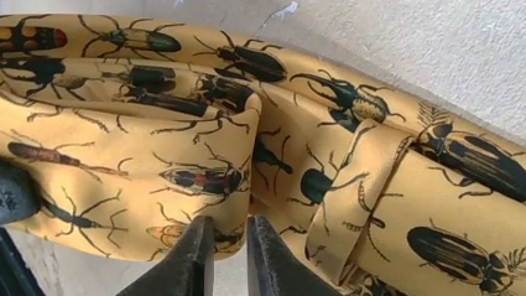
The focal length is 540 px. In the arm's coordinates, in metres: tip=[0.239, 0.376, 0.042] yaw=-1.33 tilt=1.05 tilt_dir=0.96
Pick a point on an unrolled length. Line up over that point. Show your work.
Unrolled length: pixel (468, 237)
Where the gripper would land: (304, 207)
Offset right in the image ≈ 0.058 m
Offset up in the image ≈ 0.006 m (as if seen from straight overhead; perspective puts the point's pixel below the landing spot)
Image right, in the arm's axes = (cos(yaw), sin(yaw)) = (cos(-1.33), sin(-1.33)) = (0.238, -0.971)
Image up, in the arm's axes = (-sin(yaw), cos(yaw)) = (0.971, 0.238)
Move = offset right × image right + offset up × image up = 0.058 × (0.238, -0.971) + 0.006 × (0.971, 0.238) = (0.020, -0.055) m
Target = tip + move = (0.239, 0.376) + (0.020, -0.055) = (0.259, 0.321) m
Distance to move = √(0.020² + (-0.055)²) = 0.059 m
Lined up before the move (within 0.02 m)? 0.059 ≥ 0.02, so no
